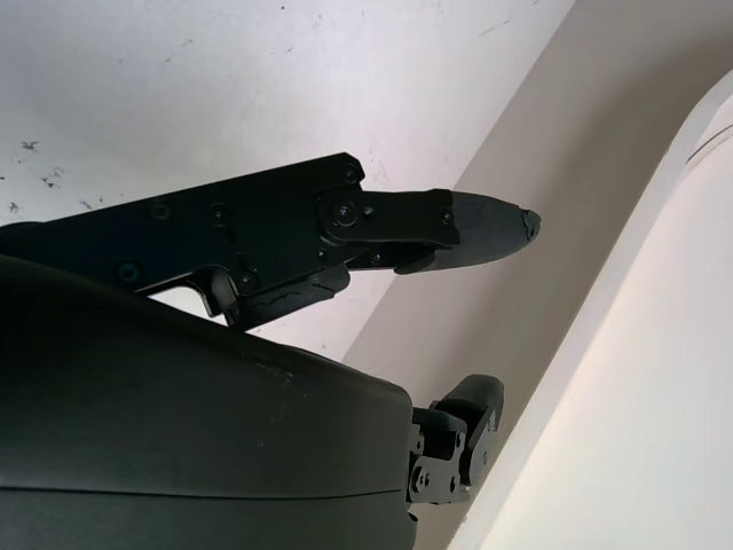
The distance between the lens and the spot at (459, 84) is 56.2 centimetres.
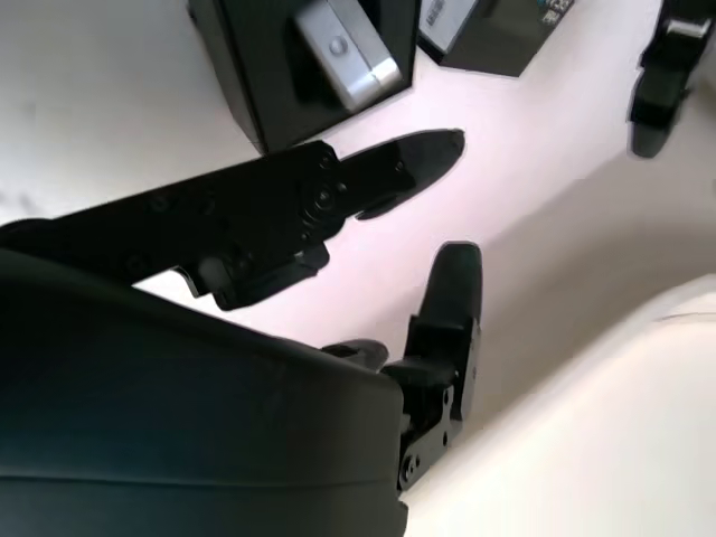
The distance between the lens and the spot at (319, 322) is 54.6 centimetres.
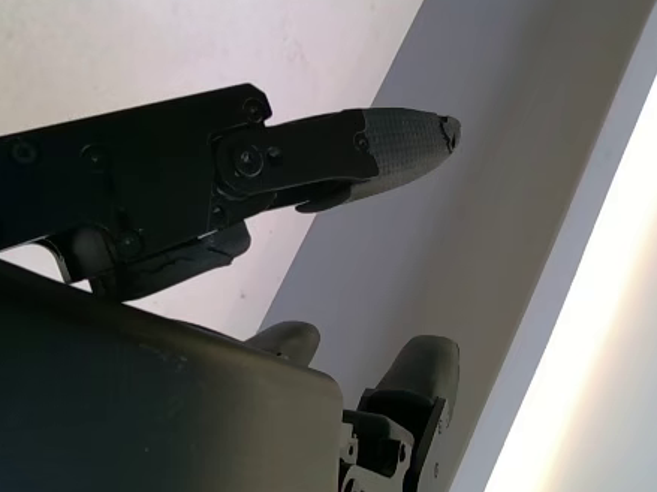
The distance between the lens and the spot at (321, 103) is 58.5 centimetres.
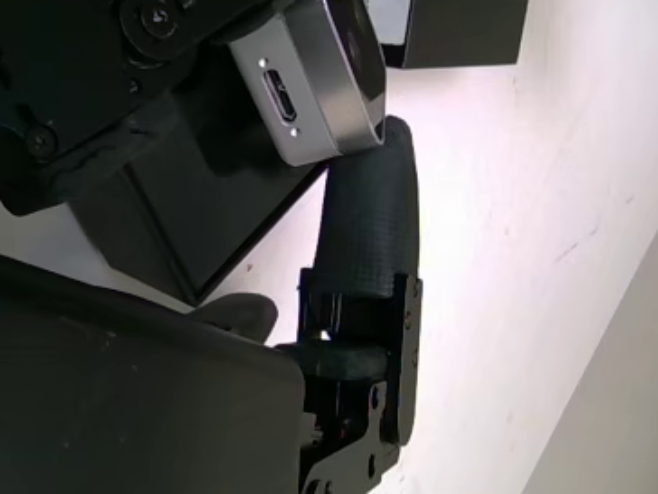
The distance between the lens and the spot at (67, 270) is 19.0 centimetres.
